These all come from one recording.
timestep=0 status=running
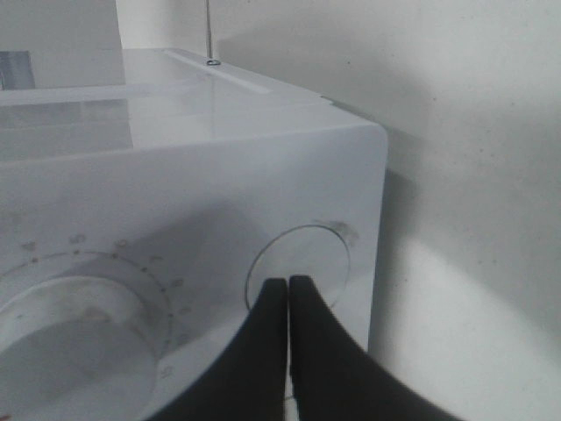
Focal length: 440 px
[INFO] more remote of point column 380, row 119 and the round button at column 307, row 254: point column 380, row 119
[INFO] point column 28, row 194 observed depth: 9.2 cm
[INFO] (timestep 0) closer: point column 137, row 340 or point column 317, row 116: point column 137, row 340
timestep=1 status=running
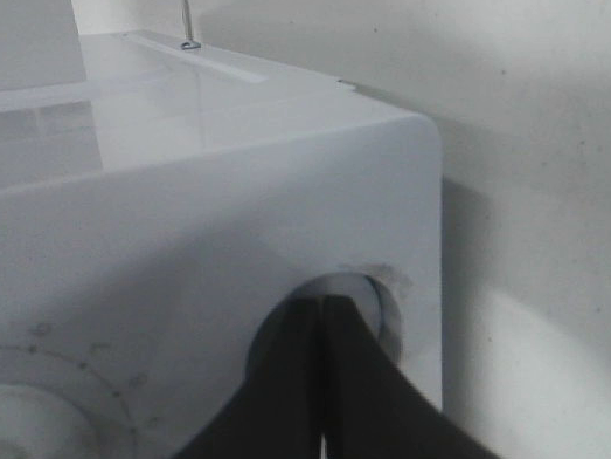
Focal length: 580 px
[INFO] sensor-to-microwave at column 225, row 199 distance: 9.6 cm
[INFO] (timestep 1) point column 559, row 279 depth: 11.7 cm
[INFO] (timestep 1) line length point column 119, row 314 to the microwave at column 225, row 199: 2.5 cm
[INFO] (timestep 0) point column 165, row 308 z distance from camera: 11.4 cm
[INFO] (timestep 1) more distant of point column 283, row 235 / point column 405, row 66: point column 405, row 66
